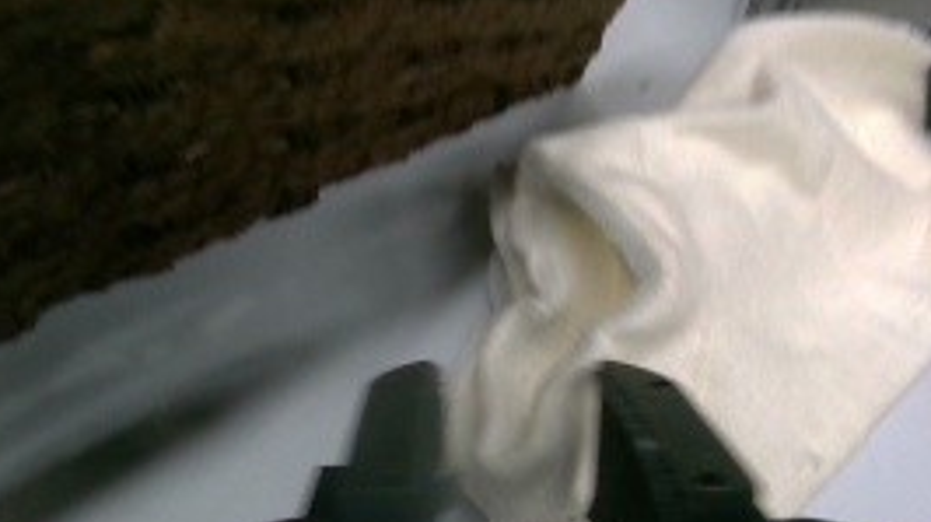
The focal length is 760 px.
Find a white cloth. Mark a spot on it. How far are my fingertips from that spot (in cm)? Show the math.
Where the fingertips would meet: at (515, 421), depth ≈ 11.2 cm
White cloth: at (750, 236), depth ≈ 12.0 cm
Ahead = object depth − fingertip depth = 12.0 − 11.2 = 0.8 cm
Right of the fingertips ≈ 3.8 cm
Down from the fingertips ≈ -2.9 cm
Straight-line distance = √(ahead² + right² + down²) = √(0.8² + 3.8² + (-2.9)²) = 4.8 cm
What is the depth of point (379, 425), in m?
0.082
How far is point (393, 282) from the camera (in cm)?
14.5
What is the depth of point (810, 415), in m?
0.116
